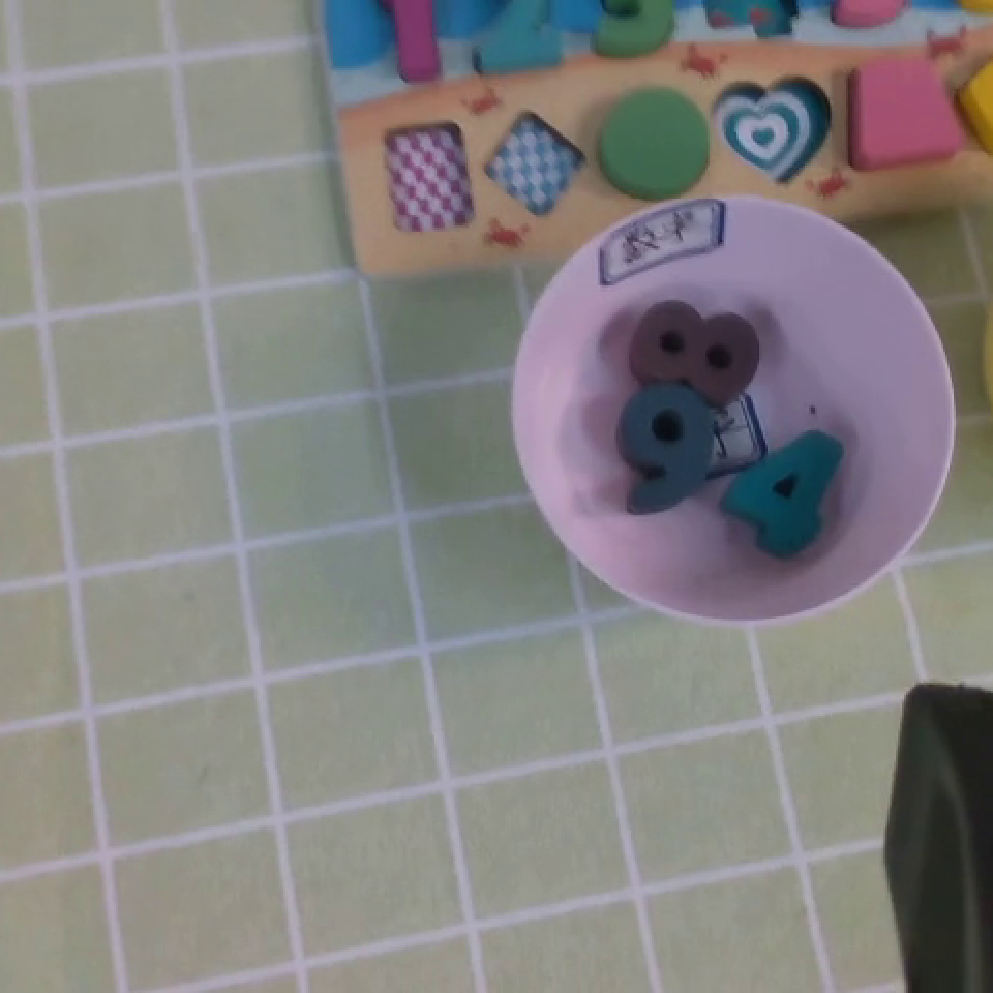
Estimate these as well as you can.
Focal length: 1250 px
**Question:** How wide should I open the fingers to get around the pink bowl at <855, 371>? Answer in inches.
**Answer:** 4.6 in

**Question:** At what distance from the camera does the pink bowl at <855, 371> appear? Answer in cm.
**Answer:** 36.6 cm

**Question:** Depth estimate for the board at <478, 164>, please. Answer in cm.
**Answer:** 38.7 cm

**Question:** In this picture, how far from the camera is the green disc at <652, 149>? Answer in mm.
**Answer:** 386 mm

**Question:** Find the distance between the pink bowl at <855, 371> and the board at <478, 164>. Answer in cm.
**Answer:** 13.0 cm

